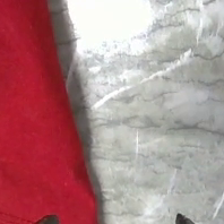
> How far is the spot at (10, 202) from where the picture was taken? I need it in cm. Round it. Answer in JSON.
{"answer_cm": 21}
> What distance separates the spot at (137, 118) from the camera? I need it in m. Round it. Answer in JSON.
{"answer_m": 0.18}
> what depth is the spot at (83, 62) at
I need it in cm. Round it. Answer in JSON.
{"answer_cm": 17}
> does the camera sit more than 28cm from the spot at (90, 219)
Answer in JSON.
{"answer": false}
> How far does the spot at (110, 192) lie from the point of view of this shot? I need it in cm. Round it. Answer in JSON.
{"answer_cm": 20}
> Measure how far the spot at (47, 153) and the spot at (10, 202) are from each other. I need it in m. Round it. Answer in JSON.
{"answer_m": 0.04}
